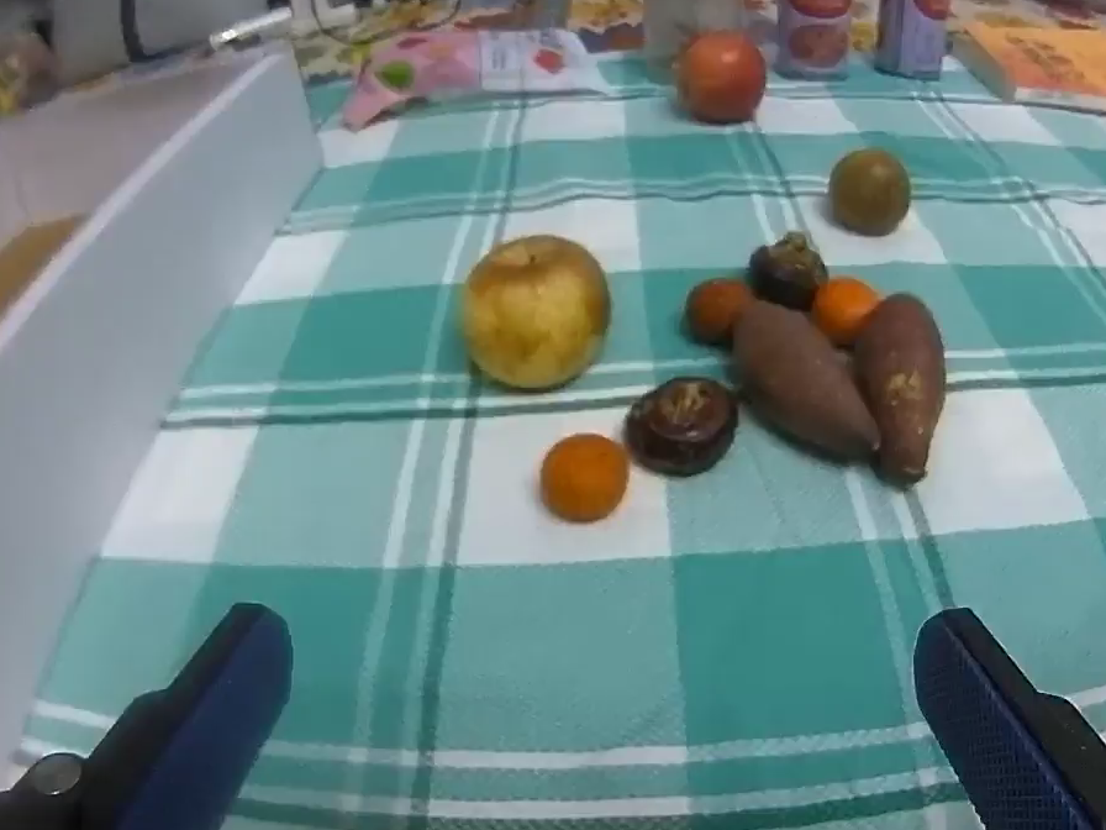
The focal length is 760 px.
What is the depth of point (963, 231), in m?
0.407
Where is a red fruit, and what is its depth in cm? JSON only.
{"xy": [720, 71], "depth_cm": 49.4}
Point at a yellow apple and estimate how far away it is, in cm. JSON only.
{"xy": [535, 299], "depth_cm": 30.0}
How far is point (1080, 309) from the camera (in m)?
0.347
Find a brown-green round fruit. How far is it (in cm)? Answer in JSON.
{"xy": [870, 182], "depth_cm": 38.7}
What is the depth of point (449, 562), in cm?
26.5
